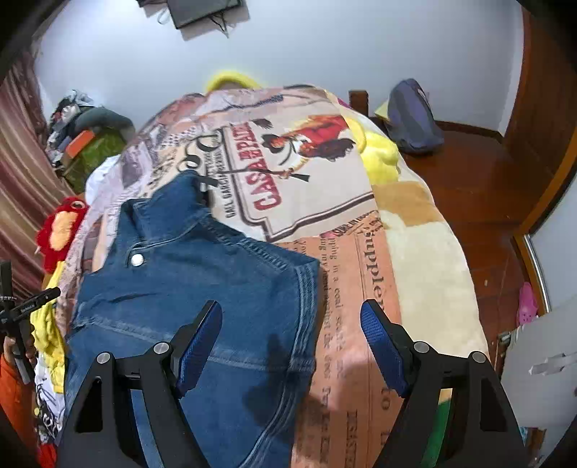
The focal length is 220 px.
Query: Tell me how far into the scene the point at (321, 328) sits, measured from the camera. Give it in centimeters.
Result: 19.6 cm.
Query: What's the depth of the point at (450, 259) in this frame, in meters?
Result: 0.208 m.
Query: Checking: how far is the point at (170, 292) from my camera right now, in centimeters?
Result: 23.6 cm.
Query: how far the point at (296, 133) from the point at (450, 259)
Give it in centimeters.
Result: 32.9 cm.
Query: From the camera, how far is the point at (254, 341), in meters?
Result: 0.180 m.
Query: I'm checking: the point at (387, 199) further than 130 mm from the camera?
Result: Yep.
